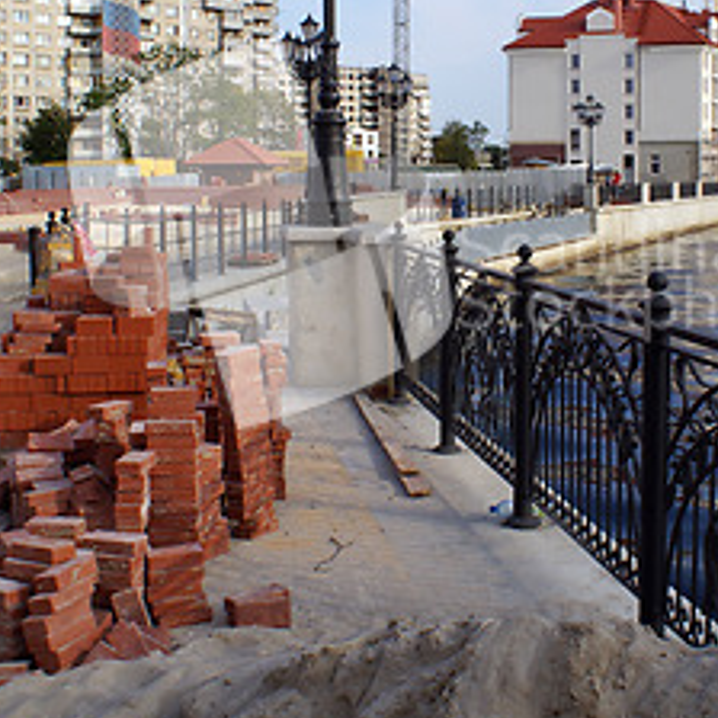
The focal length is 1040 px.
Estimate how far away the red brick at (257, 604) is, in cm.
361.7
